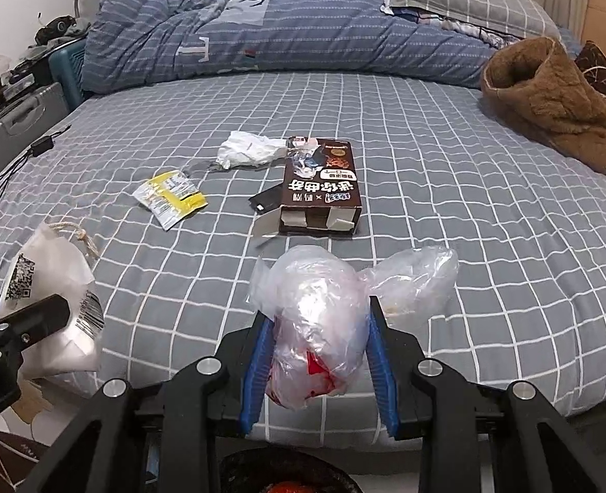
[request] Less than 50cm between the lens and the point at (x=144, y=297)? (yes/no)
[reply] Yes
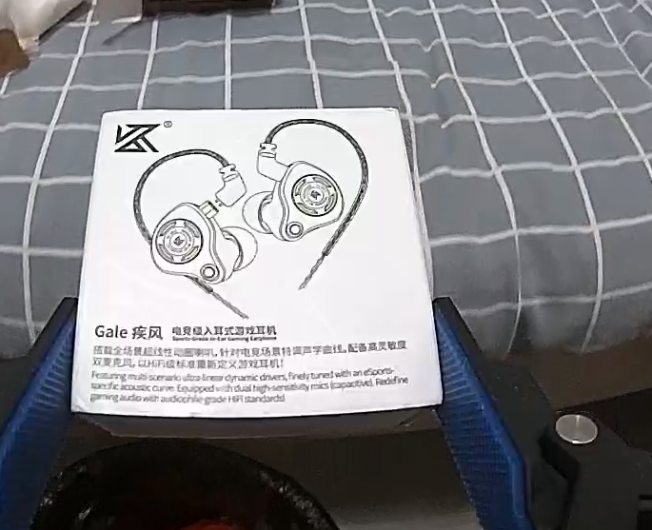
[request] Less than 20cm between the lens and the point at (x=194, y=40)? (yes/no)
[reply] No
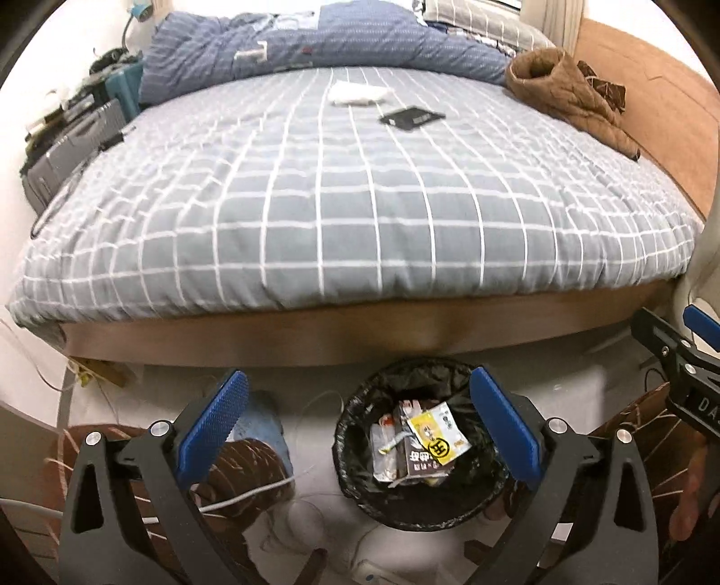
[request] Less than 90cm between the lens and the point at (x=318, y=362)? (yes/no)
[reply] Yes
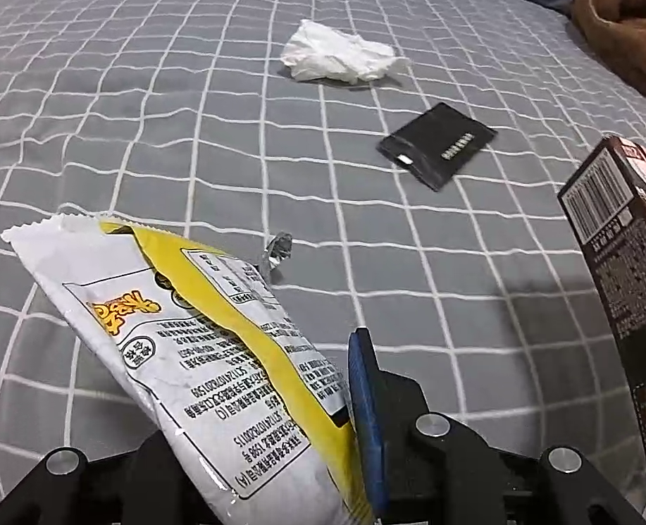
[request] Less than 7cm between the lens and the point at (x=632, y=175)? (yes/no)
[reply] No
